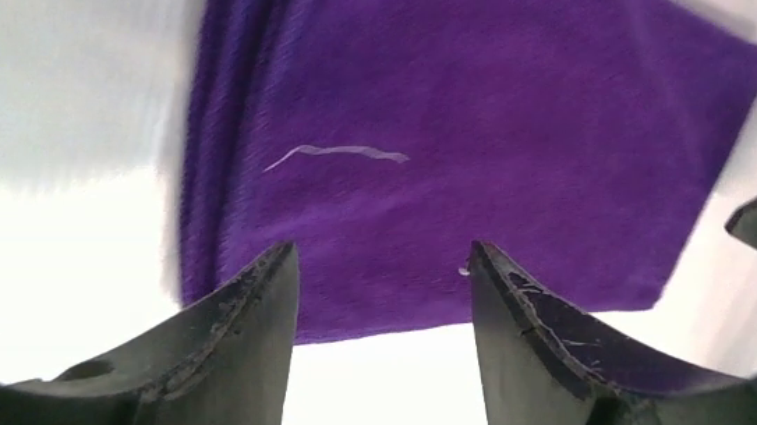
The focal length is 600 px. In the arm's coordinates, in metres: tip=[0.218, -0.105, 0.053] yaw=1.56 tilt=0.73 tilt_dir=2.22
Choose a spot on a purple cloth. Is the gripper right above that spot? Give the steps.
Purple cloth: at (421, 38)
Where the gripper would land: (299, 187)
Offset right in the picture ≈ 0.045 m
Offset up in the picture ≈ 0.038 m
Picture right, in the arm's axes = (cos(yaw), sin(yaw)) = (cos(1.56), sin(1.56)) = (0.011, 1.000)
Picture up, in the arm's axes = (-sin(yaw), cos(yaw)) = (-1.000, 0.011)
Move = offset right * picture right + offset up * picture up = 0.045 * (0.011, 1.000) + 0.038 * (-1.000, 0.011) = (-0.038, 0.045) m
Target = tip + move = (0.218, -0.105) + (-0.038, 0.045) = (0.180, -0.060) m
Length of the move = sqrt((-0.038)^2 + 0.045^2) = 0.059 m
Lined up (within 0.02 m)? 0.059 >= 0.02, so no
